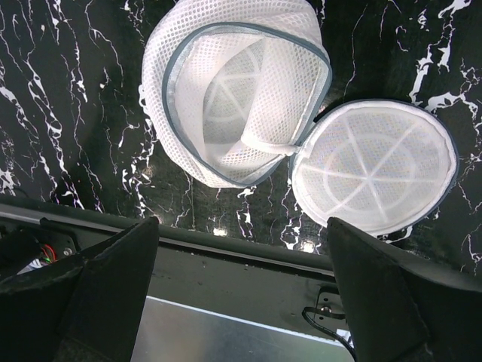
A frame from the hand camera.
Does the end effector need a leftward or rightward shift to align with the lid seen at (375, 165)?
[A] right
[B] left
A
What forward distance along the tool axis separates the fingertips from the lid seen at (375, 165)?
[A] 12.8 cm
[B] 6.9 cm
A
